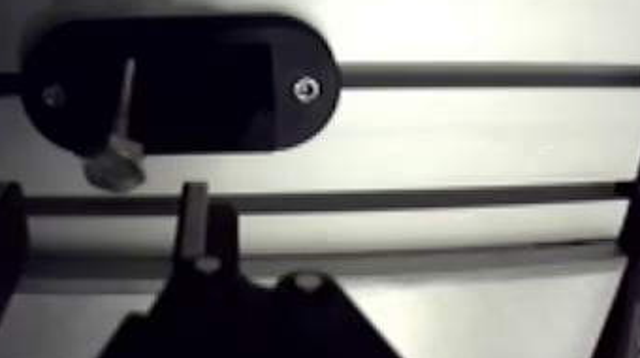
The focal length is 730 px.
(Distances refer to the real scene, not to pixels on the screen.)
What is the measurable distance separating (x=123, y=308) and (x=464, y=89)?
15.1 centimetres

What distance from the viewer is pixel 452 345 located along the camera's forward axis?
29.4 centimetres

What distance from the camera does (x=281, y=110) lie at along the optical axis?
0.23 metres

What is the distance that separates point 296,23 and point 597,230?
0.16 meters

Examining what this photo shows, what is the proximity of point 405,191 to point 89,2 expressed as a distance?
0.14 meters

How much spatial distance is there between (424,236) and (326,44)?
9.2cm

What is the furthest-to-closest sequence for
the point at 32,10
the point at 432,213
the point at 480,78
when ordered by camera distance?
the point at 432,213 > the point at 480,78 > the point at 32,10

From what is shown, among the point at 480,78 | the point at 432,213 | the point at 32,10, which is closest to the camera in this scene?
the point at 32,10

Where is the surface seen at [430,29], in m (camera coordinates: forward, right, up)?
(0.233, 0.037, 0.049)

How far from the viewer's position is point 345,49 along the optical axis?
9.20 inches

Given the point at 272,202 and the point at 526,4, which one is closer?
the point at 526,4

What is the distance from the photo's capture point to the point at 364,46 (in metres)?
0.23

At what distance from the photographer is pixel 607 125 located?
261 millimetres

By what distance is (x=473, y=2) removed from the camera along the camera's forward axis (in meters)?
0.23

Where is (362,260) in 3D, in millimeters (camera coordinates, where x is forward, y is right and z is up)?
(279, 17, -32)

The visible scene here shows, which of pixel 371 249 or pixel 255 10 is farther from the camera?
pixel 371 249

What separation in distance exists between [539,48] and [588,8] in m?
0.02

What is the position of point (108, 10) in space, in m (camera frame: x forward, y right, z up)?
(0.218, -0.067, 0.053)

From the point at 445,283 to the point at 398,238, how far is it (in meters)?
0.03

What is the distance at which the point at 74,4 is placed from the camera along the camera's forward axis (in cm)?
21.6

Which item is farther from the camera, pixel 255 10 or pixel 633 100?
pixel 633 100

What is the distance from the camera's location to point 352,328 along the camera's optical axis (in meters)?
0.12

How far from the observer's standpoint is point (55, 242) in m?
0.26
